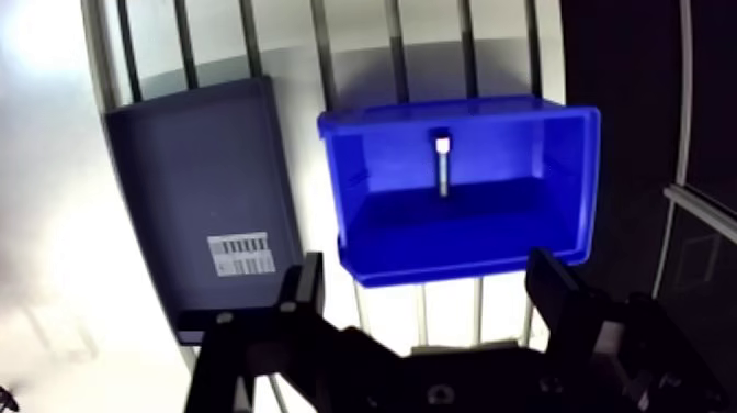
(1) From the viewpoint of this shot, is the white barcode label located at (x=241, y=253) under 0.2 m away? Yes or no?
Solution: No.
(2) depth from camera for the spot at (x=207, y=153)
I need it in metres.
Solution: The spot at (x=207, y=153) sits about 0.298 m away.
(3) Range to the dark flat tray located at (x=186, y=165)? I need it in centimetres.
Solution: About 30.2 cm from the camera.
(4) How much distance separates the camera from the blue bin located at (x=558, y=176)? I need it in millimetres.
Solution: Approximately 271 mm.
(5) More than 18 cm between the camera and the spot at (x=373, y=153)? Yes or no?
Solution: Yes.
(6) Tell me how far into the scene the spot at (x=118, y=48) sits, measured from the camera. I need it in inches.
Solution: 10.7 in or so.
